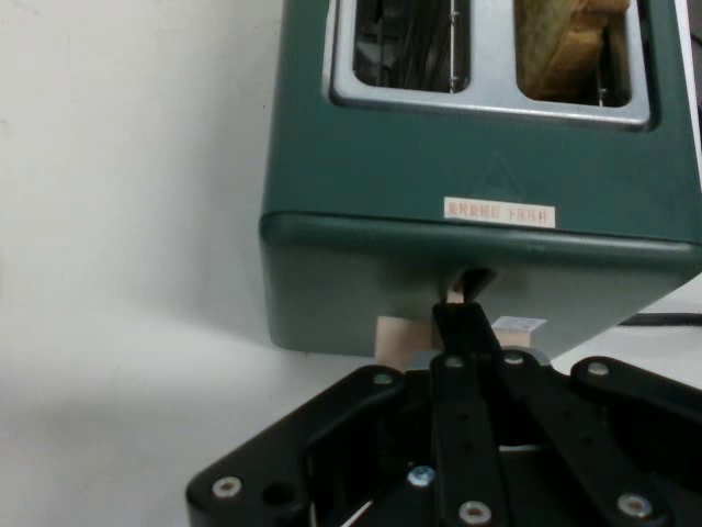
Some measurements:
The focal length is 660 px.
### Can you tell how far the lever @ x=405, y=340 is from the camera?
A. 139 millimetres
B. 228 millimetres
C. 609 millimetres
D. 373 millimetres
B. 228 millimetres

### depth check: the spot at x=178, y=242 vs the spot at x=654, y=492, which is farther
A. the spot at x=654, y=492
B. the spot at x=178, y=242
B. the spot at x=178, y=242

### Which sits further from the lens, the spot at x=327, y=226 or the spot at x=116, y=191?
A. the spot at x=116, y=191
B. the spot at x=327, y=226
A. the spot at x=116, y=191

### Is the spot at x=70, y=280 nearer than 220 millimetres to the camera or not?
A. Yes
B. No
B. No

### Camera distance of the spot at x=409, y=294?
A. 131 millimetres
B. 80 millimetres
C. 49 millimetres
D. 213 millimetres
D. 213 millimetres

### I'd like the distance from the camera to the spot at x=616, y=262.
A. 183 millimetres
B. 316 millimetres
A. 183 millimetres

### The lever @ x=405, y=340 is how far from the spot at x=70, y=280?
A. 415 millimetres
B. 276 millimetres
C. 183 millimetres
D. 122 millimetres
C. 183 millimetres

